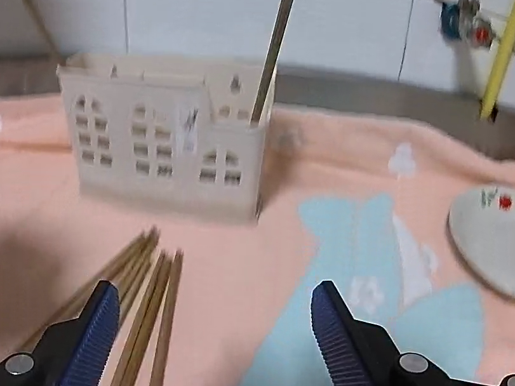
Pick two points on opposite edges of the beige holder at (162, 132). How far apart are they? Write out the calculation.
Actual span ~ 14.9 cm
Edges: (150, 208), (168, 57)
Span in the image = sqrt((168 - 150)**2 + (208 - 57)**2) = 152 px
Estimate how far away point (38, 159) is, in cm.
46.7
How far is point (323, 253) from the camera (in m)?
0.350
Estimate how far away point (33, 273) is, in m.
0.316
